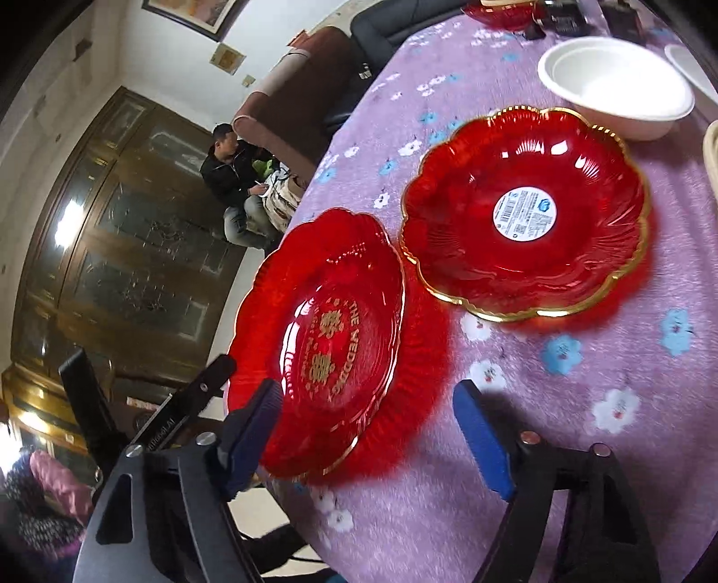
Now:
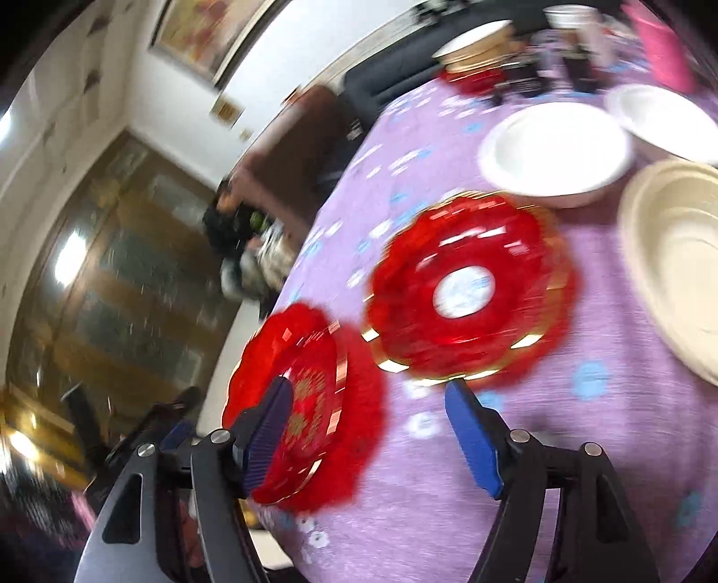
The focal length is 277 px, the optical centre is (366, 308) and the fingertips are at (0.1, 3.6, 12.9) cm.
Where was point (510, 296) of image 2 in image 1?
[584, 225]
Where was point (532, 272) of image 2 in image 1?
[610, 200]
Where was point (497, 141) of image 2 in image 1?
[555, 60]
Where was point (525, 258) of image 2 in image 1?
[601, 183]
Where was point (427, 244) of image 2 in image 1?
[477, 157]
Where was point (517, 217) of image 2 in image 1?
[590, 135]
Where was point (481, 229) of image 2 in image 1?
[544, 145]
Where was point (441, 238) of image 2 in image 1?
[494, 151]
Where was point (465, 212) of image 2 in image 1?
[525, 122]
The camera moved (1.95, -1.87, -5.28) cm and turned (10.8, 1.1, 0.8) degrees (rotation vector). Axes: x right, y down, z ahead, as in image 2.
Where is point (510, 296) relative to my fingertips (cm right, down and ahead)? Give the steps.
In image 1: (584, 225)
Lens distortion: too large to triangulate
Estimated depth ≈ 17.4 cm
Right of the camera ≈ 10.0 cm
Down from the camera ≈ -0.8 cm
Offset = (right, down, depth) - fingertips = (10.0, -0.8, 17.4) - (0.1, 3.6, 12.9) = (9.9, -4.4, 4.5) cm
Between the fingers? no
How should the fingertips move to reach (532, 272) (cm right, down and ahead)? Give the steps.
In image 1: (610, 200)
Lens distortion: too large to triangulate
Estimated depth ≈ 16.4 cm
Right of the camera ≈ 11.4 cm
Down from the camera ≈ -2.4 cm
Offset = (right, down, depth) - fingertips = (11.4, -2.4, 16.4) - (0.1, 3.6, 12.9) = (11.3, -6.0, 3.5) cm
Between the fingers? no
